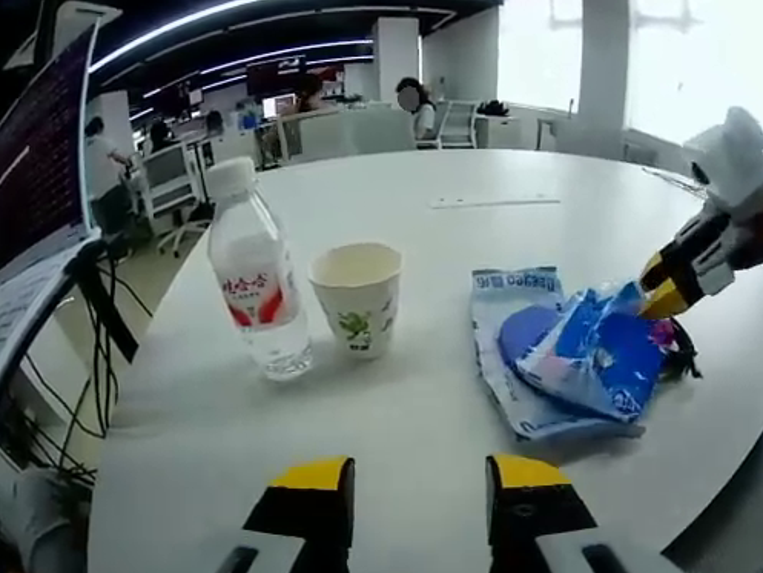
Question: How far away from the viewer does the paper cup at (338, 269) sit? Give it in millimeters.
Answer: 265 mm

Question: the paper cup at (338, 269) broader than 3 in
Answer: No

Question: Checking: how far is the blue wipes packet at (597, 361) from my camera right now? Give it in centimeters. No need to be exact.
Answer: 22 cm

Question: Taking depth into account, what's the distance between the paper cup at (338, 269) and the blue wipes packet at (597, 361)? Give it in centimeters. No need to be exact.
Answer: 22 cm

